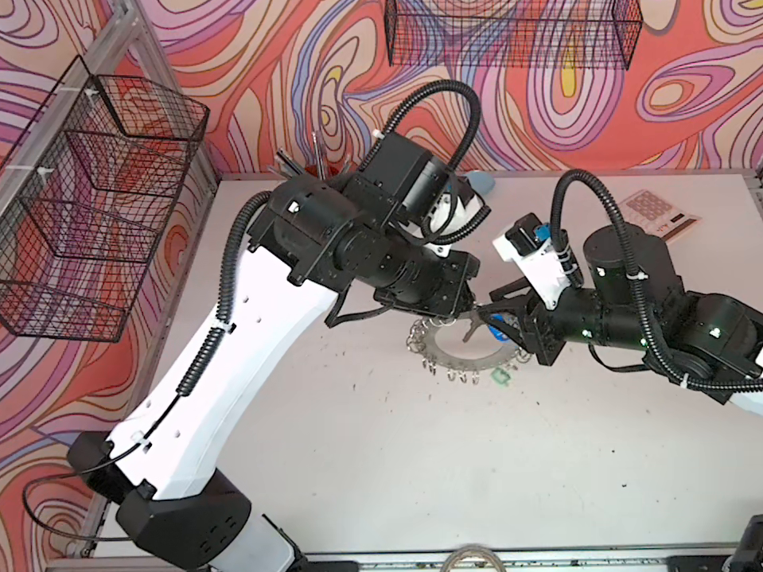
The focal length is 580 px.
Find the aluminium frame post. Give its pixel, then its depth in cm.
(166, 77), 105.8 cm
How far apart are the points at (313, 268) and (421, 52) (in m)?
0.756
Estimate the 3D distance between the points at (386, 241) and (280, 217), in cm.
8.2
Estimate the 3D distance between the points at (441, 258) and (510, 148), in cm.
70.5
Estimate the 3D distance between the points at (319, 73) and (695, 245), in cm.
78.6
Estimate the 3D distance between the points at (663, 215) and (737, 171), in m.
0.275
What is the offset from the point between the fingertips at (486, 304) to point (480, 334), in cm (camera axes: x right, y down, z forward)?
-0.7, 3.6, 0.4
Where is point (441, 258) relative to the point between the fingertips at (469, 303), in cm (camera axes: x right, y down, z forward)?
-2.8, -5.5, -8.2
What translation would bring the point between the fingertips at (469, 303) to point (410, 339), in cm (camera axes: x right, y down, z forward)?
-7.3, 5.0, 5.4
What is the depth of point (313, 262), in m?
0.405
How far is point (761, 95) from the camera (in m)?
1.157
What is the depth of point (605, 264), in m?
0.506
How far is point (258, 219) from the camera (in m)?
0.432
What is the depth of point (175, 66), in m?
1.070
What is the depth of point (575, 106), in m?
1.173
